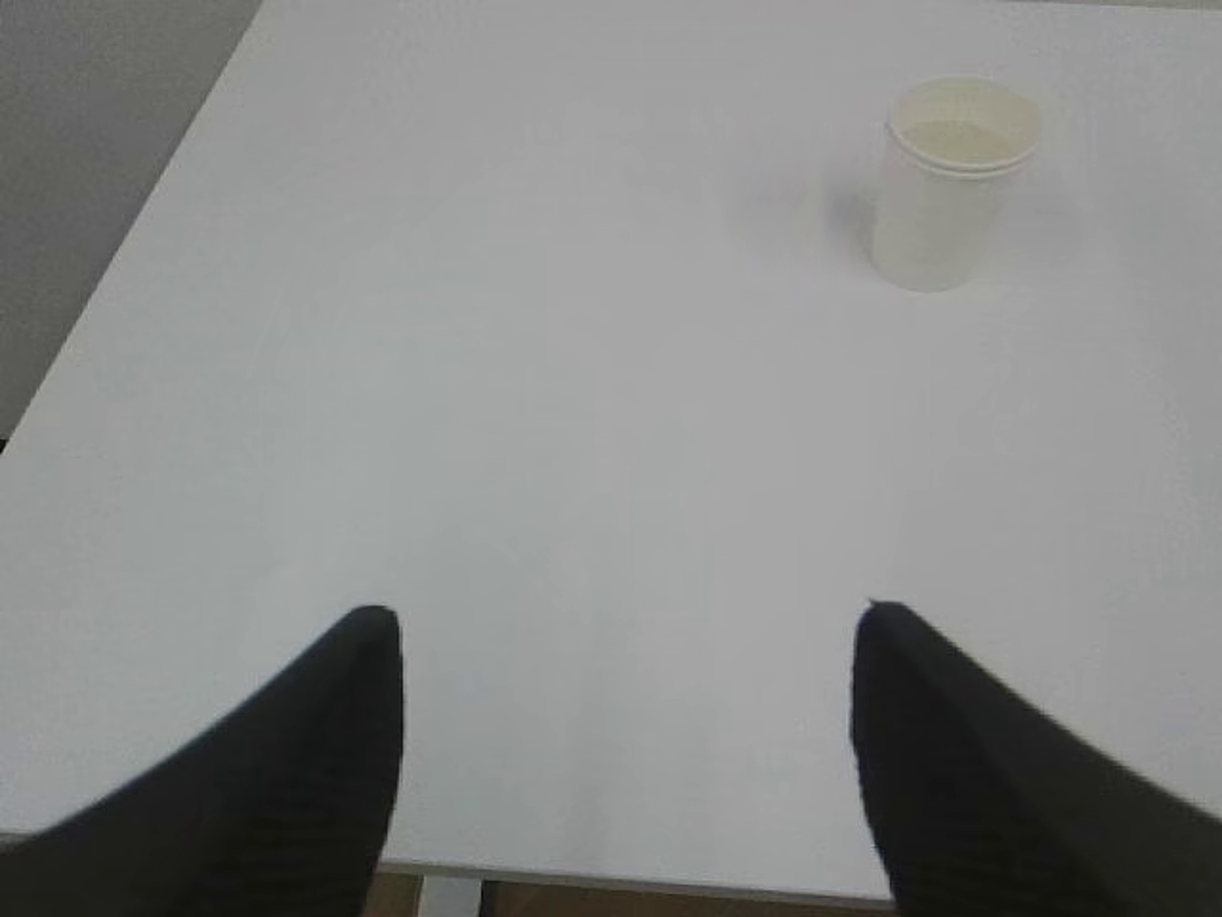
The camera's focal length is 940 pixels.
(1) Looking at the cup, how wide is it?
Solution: Around 6 cm
